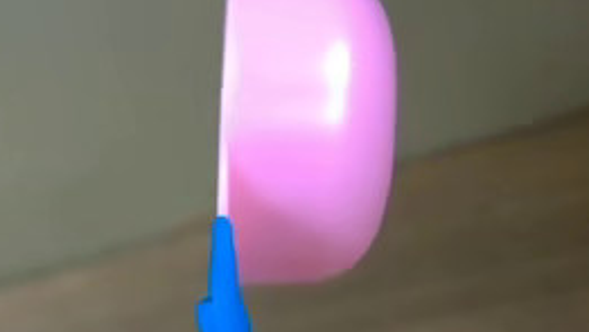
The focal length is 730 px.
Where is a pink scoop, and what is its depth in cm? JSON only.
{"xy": [305, 105], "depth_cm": 13.9}
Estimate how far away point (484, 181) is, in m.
0.520
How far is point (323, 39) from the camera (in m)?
0.142
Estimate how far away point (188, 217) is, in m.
0.541
